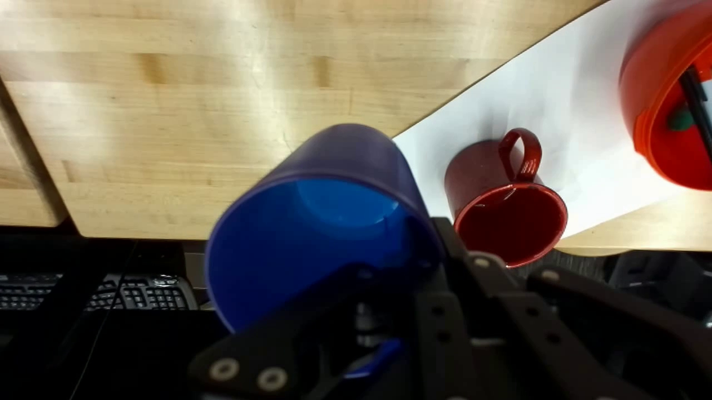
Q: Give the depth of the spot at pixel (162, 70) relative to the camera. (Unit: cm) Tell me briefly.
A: The distance from the camera to the spot at pixel (162, 70) is 33.9 centimetres.
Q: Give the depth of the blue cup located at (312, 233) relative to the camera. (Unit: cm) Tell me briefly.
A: The distance from the camera to the blue cup located at (312, 233) is 20.8 centimetres.
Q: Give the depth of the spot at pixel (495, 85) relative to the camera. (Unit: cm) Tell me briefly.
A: The distance from the camera to the spot at pixel (495, 85) is 34.1 centimetres.
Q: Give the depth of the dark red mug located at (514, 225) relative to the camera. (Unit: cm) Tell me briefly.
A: The distance from the camera to the dark red mug located at (514, 225) is 37.6 centimetres.
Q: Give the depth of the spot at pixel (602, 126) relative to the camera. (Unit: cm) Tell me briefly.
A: The distance from the camera to the spot at pixel (602, 126) is 36.0 centimetres.
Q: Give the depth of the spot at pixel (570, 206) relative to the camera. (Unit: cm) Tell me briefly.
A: The distance from the camera to the spot at pixel (570, 206) is 40.9 centimetres.
